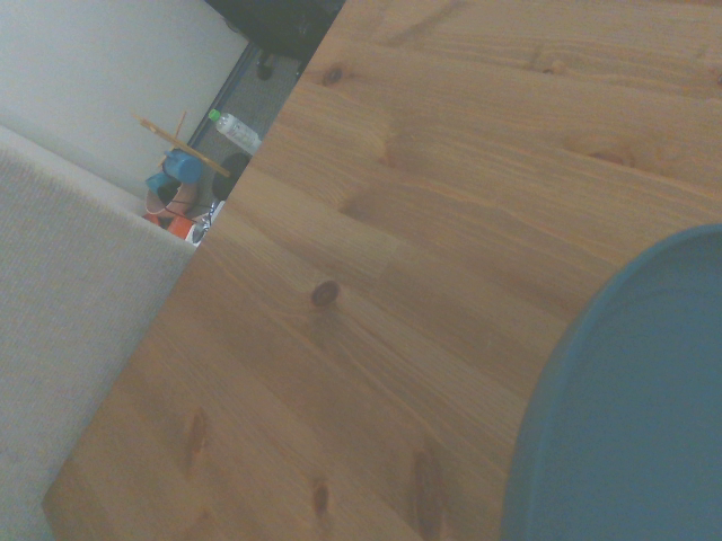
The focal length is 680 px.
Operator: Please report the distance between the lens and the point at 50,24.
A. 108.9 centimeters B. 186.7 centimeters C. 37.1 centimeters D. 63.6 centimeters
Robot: B
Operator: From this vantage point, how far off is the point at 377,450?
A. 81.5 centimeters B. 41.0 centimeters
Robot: B
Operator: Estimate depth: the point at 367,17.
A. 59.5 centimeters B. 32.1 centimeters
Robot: A
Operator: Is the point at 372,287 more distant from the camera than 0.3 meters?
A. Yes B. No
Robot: A
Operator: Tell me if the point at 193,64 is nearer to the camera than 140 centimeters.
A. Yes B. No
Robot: B
